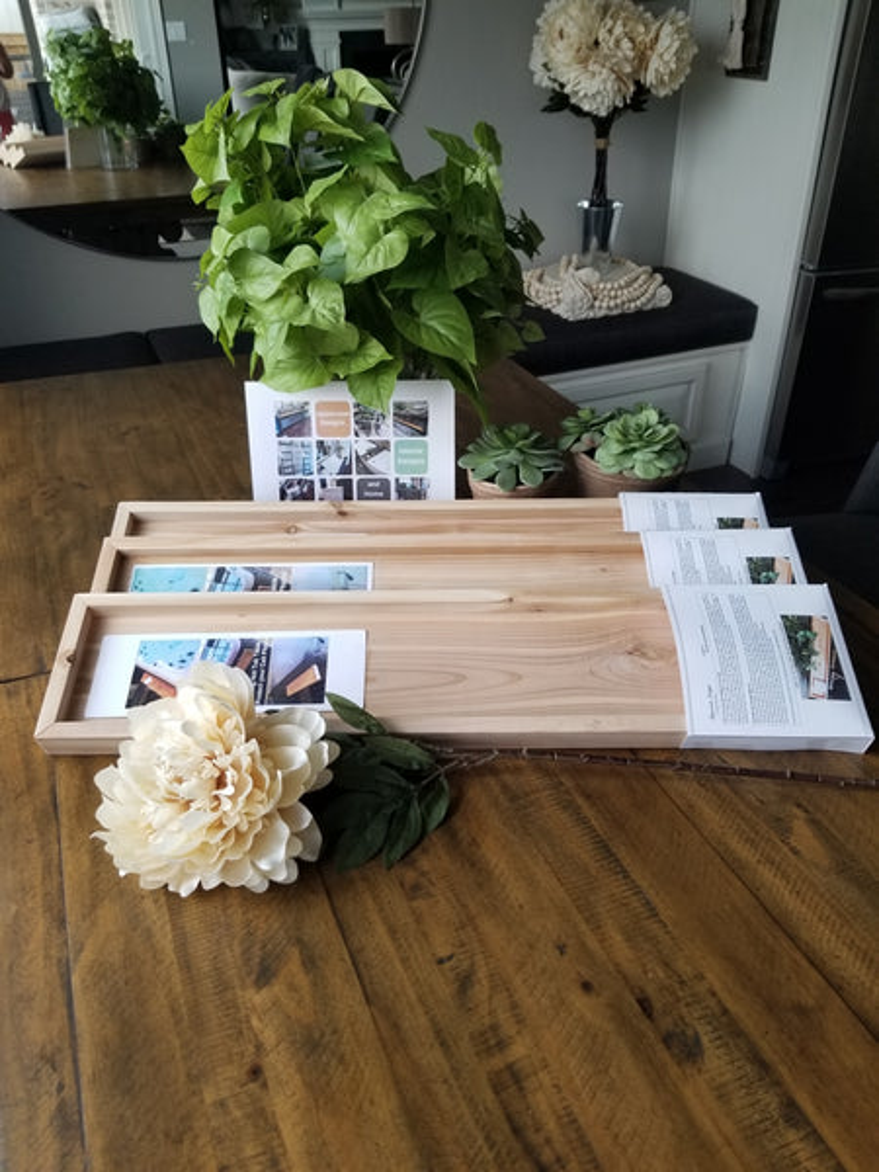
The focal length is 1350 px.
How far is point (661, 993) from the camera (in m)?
0.919
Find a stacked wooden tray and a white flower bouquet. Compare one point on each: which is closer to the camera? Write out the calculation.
Stacked wooden tray: at (424, 618), depth ≈ 115.5 cm
White flower bouquet: at (258, 788), depth ≈ 95.4 cm
Comparison: 95.4 < 115.5
Closer: white flower bouquet
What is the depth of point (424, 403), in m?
1.307
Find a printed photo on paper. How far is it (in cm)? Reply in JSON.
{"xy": [245, 651], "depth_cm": 112.3}
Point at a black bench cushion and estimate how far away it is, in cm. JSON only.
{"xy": [643, 329], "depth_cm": 255.6}
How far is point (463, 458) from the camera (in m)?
1.348
